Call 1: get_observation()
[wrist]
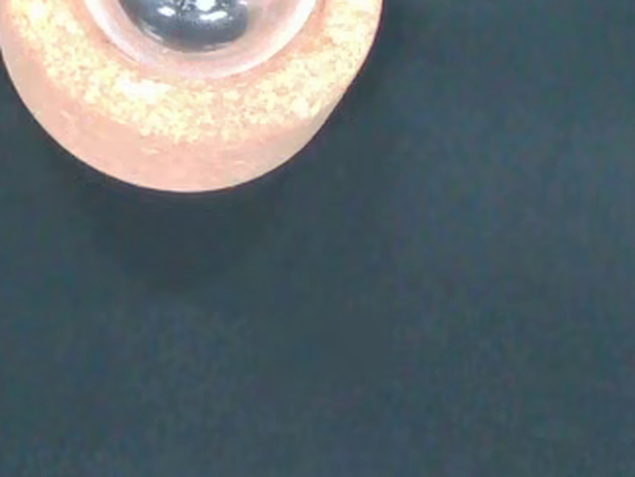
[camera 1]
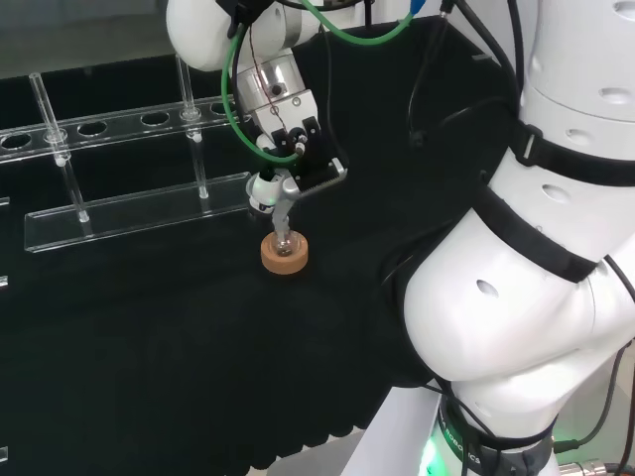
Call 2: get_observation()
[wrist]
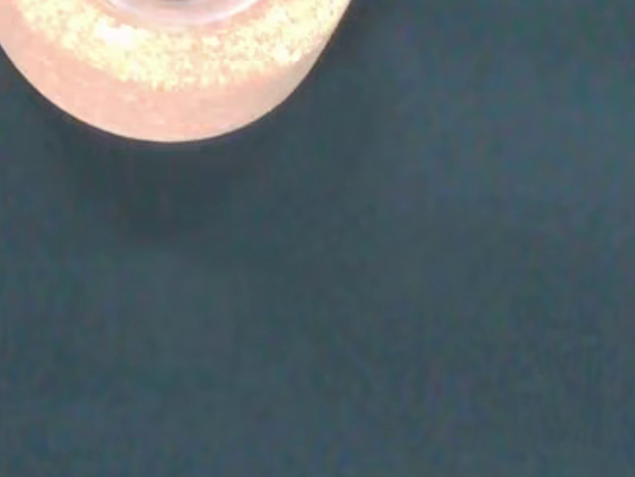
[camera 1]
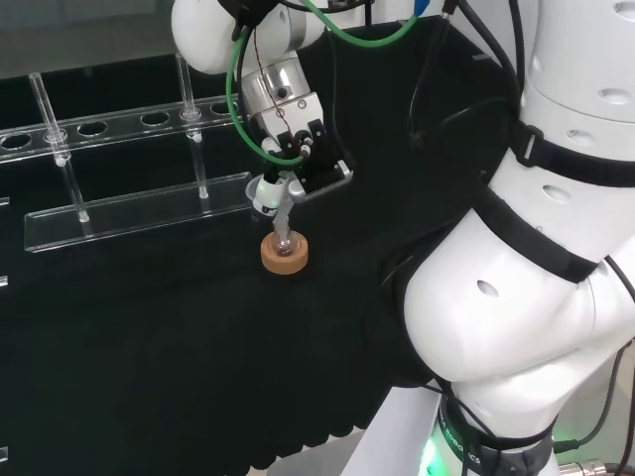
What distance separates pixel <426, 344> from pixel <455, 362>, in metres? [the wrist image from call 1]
About 0.008 m

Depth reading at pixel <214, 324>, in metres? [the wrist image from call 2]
About 0.250 m

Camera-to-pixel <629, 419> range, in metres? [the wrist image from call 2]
About 0.266 m

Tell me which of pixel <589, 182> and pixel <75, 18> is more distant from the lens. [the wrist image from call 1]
Pixel <589, 182>

